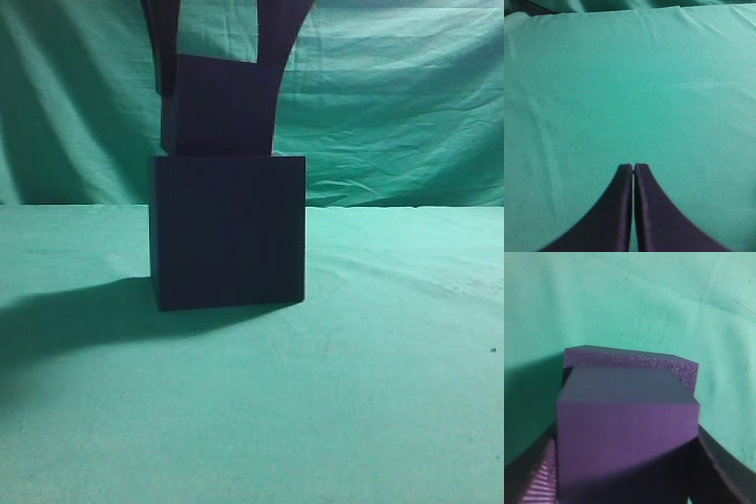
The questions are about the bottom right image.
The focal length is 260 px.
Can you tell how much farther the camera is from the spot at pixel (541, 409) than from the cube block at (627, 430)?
Close to 142 millimetres.
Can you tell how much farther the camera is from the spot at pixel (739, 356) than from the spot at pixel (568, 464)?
Close to 139 millimetres.
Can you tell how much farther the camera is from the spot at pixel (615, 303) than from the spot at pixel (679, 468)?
Close to 124 millimetres.
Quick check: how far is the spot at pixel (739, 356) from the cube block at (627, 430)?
Around 176 millimetres, point to point.
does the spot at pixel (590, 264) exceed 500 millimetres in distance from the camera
No.
